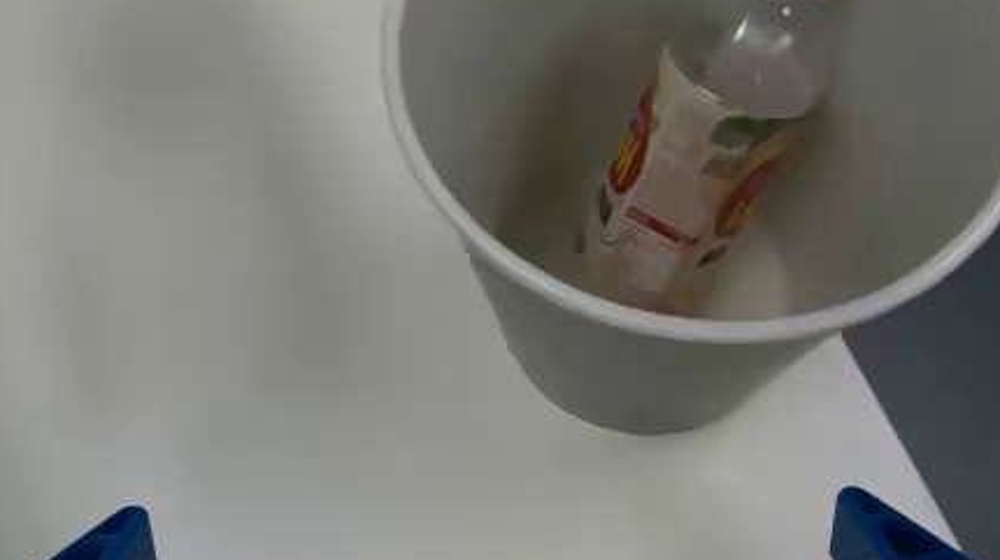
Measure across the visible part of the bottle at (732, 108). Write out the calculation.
True span ~ 6.4 cm
Endpoints: (659, 65), (791, 144)
Apparent span = sqrt((791 - 659)**2 + (144 - 65)**2) = 154 px
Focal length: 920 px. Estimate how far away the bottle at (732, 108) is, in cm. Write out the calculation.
Distance = focal length * true span / apparent span = 920 * 6.4 / 154 = 38.2 cm
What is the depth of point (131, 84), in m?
0.578
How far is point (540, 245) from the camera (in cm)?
50.7
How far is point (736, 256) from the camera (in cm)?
50.7
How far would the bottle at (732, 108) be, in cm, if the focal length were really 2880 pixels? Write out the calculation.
Distance = focal length * true span / apparent span = 2880 * 6.4 / 154 = 119.7 cm
